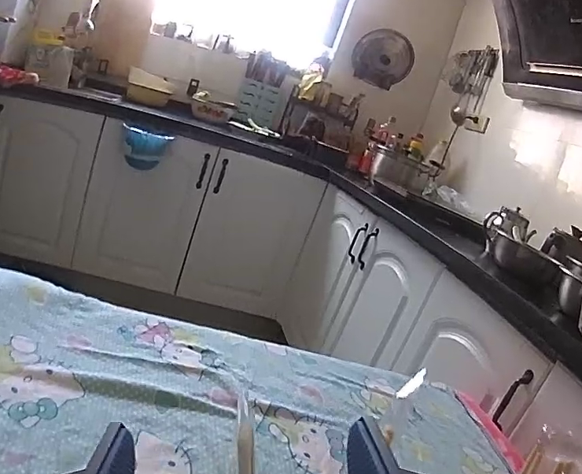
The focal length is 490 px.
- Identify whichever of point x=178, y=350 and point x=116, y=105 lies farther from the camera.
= point x=116, y=105
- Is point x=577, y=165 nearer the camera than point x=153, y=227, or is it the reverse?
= point x=577, y=165
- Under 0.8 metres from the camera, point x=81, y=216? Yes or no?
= No.
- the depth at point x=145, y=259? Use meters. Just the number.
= 1.72
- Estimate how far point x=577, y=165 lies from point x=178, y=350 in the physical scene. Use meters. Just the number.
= 1.40
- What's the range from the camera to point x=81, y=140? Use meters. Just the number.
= 1.53
